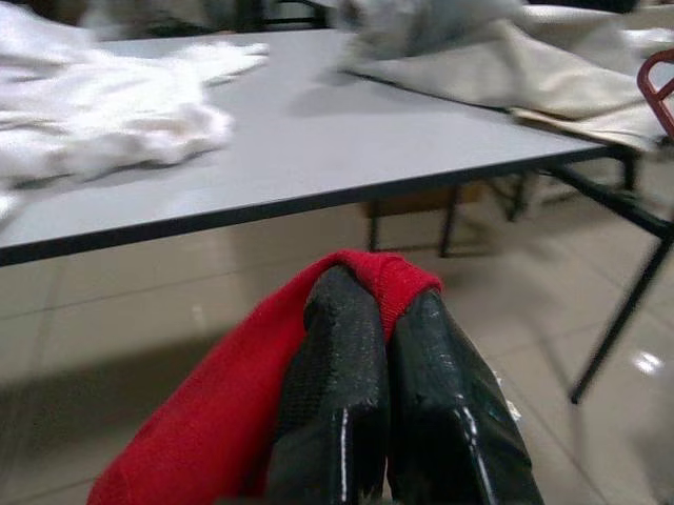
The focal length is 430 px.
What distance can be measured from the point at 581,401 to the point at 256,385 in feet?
3.65

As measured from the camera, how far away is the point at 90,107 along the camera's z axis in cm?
45.7

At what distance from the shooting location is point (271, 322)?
0.323 feet

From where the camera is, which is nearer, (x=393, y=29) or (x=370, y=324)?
(x=370, y=324)

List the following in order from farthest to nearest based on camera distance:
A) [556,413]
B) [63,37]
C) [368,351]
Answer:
1. [556,413]
2. [63,37]
3. [368,351]

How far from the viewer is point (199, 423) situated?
8.9 cm

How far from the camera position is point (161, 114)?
409 millimetres

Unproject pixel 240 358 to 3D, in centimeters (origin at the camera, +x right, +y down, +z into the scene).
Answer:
(-2.2, 2.4, 9.6)

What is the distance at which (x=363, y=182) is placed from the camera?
370mm

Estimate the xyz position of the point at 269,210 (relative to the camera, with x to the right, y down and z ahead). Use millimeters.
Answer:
(-55, -33, 343)

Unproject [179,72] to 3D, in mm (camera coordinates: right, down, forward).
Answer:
(-212, -241, 571)

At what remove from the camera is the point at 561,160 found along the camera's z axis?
426mm

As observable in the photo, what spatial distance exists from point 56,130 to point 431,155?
1.117 ft

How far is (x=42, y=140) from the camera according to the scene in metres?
0.35

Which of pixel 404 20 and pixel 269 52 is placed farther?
pixel 269 52

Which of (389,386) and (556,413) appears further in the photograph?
(556,413)

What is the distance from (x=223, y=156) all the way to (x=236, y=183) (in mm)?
58

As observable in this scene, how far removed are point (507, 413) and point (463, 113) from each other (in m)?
0.50

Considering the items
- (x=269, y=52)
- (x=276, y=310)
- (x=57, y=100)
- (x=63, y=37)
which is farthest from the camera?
(x=269, y=52)

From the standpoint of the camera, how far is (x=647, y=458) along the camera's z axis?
88.7cm

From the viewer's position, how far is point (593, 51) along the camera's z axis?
0.57 metres

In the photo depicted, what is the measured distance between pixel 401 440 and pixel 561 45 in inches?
25.97

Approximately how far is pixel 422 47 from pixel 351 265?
58.0 centimetres
